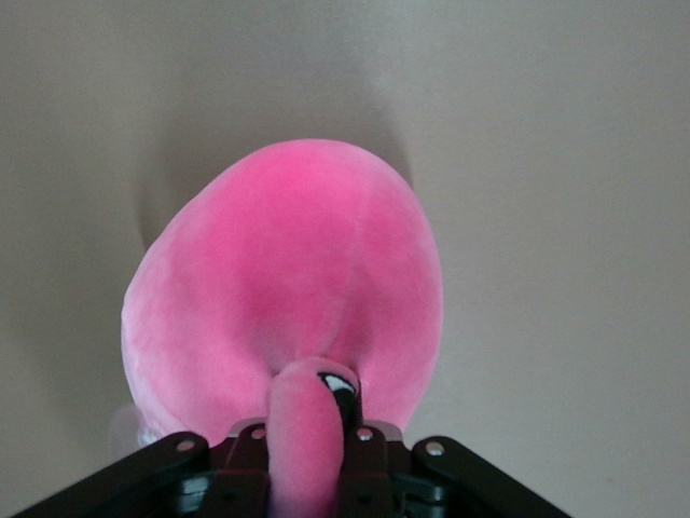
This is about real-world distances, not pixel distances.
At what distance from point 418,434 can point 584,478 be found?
0.478 feet

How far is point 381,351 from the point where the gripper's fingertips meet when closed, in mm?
36

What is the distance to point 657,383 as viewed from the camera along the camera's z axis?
295mm

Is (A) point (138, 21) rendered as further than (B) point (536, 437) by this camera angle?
No

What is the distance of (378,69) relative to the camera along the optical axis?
215mm

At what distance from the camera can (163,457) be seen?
106 millimetres

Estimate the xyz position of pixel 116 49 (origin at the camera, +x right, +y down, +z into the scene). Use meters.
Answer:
(-0.118, -0.110, 0.212)

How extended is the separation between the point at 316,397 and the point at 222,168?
16.1 centimetres

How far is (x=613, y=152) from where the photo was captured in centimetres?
23.1

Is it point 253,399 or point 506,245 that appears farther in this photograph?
point 506,245

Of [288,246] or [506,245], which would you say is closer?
[288,246]

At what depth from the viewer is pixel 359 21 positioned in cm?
20.7

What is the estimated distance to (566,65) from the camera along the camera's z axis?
0.702ft

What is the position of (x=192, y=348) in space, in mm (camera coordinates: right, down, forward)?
(-64, 35, 172)

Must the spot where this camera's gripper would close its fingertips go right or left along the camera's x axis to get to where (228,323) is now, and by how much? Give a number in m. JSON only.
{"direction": "left", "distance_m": 0.038}

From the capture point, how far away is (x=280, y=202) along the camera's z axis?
0.179 meters

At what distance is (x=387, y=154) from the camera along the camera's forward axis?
0.233 meters

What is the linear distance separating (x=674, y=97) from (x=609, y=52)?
0.045 metres

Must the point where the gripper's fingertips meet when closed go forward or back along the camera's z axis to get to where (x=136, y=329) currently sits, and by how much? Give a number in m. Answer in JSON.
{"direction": "forward", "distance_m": 0.019}

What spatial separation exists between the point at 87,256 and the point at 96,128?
0.079 m

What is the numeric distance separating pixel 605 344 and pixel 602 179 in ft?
0.383

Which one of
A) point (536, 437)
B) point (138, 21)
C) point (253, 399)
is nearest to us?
point (253, 399)

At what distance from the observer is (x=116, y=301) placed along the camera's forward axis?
0.271 metres

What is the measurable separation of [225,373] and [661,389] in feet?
1.006

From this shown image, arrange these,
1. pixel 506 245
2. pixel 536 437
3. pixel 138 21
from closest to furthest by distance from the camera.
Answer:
pixel 138 21, pixel 506 245, pixel 536 437

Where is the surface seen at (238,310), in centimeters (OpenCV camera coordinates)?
(-4.4, 1.9, 16.9)

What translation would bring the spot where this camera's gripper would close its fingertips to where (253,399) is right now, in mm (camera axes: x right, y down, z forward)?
(-26, -10, -3)
